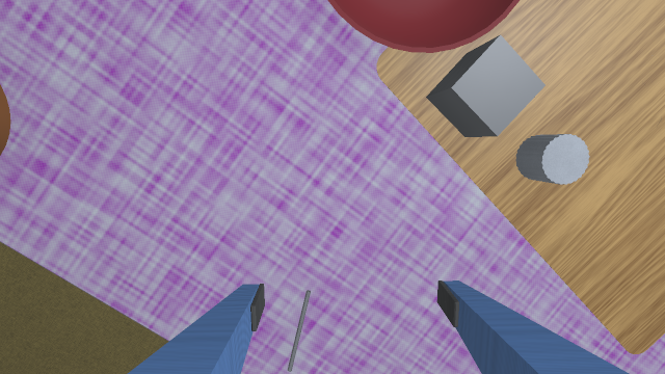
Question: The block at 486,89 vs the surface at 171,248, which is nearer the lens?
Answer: Closer: the block at 486,89

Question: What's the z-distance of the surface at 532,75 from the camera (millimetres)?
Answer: Roughly 200 mm from the viewpoint.

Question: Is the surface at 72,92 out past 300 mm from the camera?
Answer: no

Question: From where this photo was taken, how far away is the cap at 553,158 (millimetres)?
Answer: It's about 223 mm away.

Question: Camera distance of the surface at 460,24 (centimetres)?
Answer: The camera is 21.6 cm from the surface at 460,24.

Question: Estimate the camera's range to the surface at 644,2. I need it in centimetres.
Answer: I'd estimate 24.3 cm.

